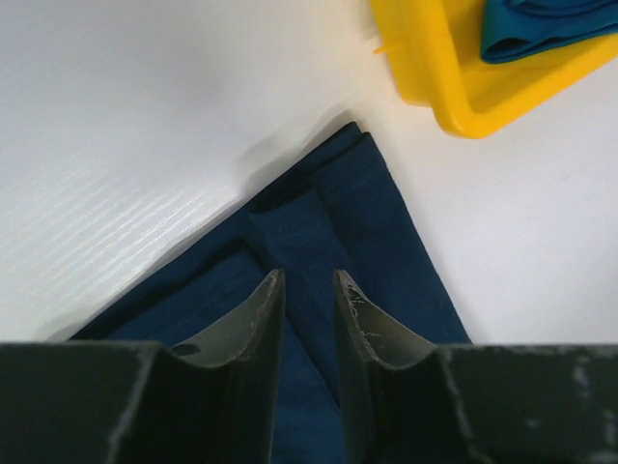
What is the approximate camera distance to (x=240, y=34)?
182mm

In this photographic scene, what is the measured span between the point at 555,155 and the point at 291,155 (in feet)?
0.679

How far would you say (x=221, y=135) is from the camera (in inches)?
7.59

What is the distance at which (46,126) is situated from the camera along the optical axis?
0.167 meters

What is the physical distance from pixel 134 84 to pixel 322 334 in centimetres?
17.9

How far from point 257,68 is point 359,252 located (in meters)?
0.121

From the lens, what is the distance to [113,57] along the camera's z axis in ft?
0.552

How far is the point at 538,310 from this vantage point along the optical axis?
31.9 centimetres

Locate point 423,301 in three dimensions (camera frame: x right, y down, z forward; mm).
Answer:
(80, 51, 263)

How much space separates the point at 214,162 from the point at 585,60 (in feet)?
0.624

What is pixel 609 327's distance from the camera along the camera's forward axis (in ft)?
1.201

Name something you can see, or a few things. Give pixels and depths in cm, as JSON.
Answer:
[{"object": "navy cloth", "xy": [377, 222], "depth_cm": 23.1}, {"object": "teal cloth", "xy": [541, 29], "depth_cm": 20.0}]

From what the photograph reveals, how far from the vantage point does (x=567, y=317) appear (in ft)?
1.101

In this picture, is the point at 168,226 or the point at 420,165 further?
the point at 420,165

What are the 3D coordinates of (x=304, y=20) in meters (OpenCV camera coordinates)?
(-0.003, -0.107, 0.190)

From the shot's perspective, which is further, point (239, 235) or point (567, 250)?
point (567, 250)

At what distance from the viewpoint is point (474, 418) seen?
0.101ft

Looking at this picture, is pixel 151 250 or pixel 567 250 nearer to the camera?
pixel 151 250
